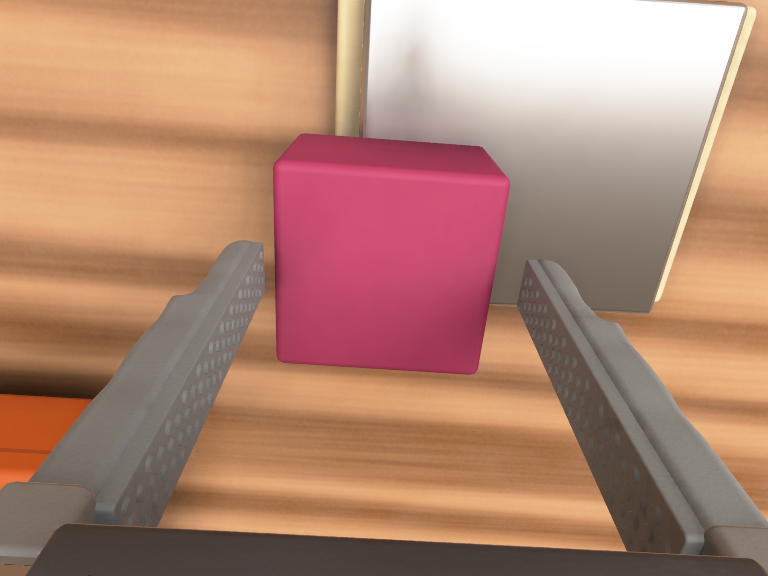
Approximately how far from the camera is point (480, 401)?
0.922ft

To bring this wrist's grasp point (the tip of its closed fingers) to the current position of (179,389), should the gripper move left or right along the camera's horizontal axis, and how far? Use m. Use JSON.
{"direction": "left", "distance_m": 0.041}

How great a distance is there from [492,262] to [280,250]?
0.066 metres

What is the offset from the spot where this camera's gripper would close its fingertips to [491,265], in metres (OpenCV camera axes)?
(0.030, -0.003, -0.003)

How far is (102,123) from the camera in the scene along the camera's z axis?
0.219m

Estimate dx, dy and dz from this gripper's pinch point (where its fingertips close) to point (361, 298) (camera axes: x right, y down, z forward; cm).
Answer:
(-1.0, 0.8, 0.2)

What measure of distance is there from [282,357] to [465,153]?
0.093 m

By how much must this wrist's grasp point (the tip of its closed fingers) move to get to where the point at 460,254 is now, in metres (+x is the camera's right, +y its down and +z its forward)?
(0.021, -0.006, -0.005)

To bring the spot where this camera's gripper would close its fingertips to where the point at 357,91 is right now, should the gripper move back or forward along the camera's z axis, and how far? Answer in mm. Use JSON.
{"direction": "forward", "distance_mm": 33}

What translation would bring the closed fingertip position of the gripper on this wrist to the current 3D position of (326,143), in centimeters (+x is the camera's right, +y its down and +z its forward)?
(-2.2, -4.4, 1.1)

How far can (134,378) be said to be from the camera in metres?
0.099

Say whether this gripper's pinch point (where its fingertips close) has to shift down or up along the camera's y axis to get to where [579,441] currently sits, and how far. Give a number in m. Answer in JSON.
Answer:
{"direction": "down", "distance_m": 0.037}

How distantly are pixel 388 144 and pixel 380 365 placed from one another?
77 mm

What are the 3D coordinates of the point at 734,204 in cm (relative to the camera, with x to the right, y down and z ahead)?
(15.3, -3.6, 23.2)

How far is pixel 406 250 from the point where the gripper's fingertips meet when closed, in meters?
0.010

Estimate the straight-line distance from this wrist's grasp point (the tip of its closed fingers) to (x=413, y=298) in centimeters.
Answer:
1.0

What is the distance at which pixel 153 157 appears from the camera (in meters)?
0.225

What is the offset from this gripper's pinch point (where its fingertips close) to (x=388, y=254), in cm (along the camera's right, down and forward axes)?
(-0.2, -0.6, -0.5)

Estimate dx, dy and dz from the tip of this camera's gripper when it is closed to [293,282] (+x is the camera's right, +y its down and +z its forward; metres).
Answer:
(-0.032, 0.003, 0.000)

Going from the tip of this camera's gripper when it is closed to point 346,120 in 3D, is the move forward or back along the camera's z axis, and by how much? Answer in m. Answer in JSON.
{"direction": "forward", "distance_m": 0.038}
